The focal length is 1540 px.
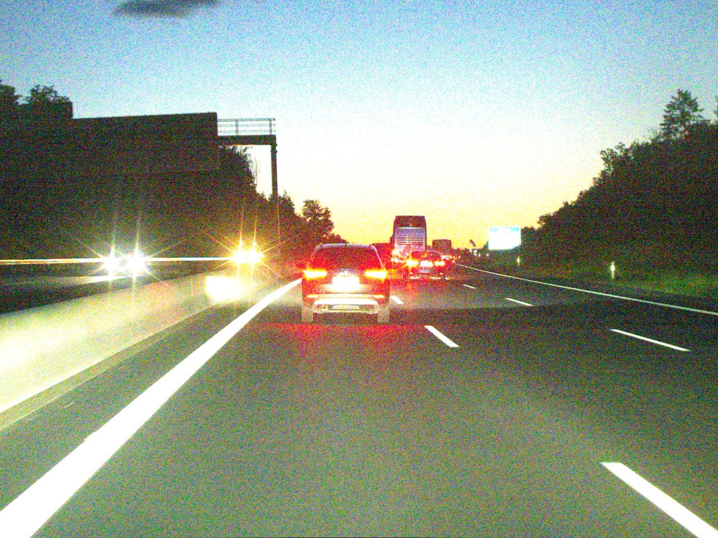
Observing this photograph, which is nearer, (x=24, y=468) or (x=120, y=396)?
(x=24, y=468)

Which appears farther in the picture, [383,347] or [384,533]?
[383,347]

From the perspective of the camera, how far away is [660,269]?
73.7m

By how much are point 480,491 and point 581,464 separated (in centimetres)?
149

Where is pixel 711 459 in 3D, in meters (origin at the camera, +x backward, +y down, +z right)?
(-11.50, 1.41, 2.62)

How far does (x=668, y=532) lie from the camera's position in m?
8.64

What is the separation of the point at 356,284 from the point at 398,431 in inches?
611

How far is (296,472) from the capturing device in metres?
10.5

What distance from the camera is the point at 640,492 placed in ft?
32.3

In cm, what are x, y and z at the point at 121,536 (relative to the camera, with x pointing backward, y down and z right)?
(-809, 140, -125)

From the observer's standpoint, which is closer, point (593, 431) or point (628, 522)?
point (628, 522)

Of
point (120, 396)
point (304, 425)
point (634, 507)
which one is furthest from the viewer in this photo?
point (120, 396)

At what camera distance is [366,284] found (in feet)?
93.0

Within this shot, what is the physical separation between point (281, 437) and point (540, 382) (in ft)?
20.2

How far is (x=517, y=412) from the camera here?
14499mm

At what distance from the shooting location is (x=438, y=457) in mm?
11362

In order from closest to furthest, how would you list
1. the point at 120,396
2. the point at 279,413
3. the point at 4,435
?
the point at 4,435 < the point at 279,413 < the point at 120,396

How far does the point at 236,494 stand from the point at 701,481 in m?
3.23

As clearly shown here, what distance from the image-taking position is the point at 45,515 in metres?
8.70

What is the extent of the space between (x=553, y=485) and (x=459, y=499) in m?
0.85

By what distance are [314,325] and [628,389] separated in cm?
1209

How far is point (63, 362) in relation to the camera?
54.3 ft

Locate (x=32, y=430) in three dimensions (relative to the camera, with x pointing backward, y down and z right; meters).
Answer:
(-12.60, 1.32, -2.68)
